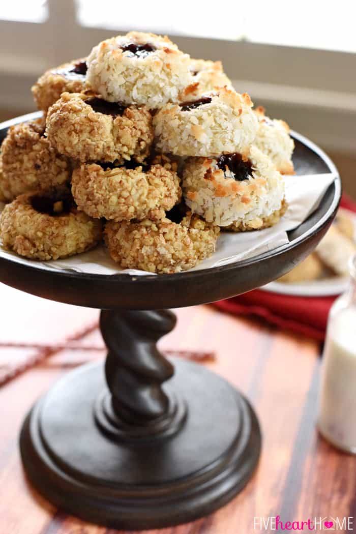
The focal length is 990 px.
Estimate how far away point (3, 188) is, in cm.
49.3
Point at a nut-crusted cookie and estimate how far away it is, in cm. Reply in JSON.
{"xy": [161, 244], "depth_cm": 44.2}
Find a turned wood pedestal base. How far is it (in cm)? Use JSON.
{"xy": [140, 435], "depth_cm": 53.5}
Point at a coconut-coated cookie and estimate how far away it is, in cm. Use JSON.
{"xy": [139, 70], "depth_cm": 45.3}
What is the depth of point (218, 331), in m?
0.64
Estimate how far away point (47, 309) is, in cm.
66.1
